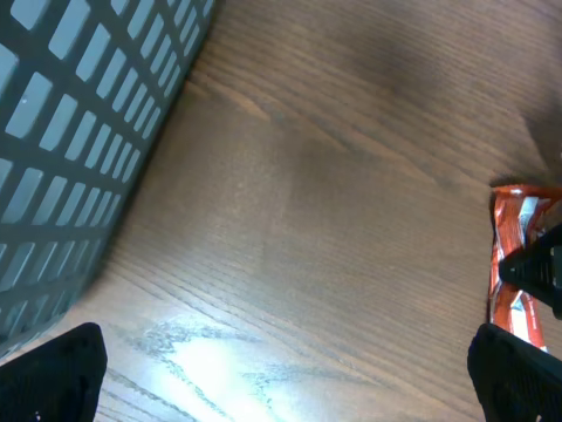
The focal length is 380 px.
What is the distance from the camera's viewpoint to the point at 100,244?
291 mm

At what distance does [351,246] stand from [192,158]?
161 mm

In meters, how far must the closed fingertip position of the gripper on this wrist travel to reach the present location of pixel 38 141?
0.140

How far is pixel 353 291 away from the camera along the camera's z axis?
1.082 feet

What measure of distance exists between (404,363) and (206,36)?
13.45 inches

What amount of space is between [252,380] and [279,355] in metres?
0.031

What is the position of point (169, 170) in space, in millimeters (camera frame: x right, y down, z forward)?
(-99, -36, 338)

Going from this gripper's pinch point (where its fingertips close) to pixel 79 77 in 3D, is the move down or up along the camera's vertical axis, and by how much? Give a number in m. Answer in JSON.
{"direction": "up", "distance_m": 0.094}

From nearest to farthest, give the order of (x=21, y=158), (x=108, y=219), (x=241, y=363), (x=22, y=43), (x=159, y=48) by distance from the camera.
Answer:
(x=22, y=43) → (x=21, y=158) → (x=159, y=48) → (x=108, y=219) → (x=241, y=363)

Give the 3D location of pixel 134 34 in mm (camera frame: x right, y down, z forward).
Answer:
(-78, -94, 202)

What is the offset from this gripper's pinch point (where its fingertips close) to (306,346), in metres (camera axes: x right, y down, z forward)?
(0.021, 0.082, 0.230)

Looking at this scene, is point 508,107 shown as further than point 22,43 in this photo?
Yes

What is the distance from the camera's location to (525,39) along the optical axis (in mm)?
354

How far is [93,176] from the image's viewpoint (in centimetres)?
22.7

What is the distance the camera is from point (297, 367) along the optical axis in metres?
0.323

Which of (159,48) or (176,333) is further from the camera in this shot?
(176,333)

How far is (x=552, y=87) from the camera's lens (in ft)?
1.146

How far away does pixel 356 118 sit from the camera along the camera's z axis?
345 millimetres

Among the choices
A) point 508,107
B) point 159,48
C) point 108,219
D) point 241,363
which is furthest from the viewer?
point 508,107

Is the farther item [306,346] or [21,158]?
[306,346]

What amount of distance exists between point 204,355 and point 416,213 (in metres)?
0.222

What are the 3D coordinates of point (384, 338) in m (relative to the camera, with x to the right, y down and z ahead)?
(0.089, 0.110, 0.326)

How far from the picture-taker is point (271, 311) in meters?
0.327

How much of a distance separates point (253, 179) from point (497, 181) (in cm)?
22.0

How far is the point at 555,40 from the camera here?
0.354m

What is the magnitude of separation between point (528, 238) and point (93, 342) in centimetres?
35.3

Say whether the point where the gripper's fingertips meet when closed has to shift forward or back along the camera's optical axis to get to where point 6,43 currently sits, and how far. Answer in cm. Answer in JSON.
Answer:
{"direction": "forward", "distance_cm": 3.2}
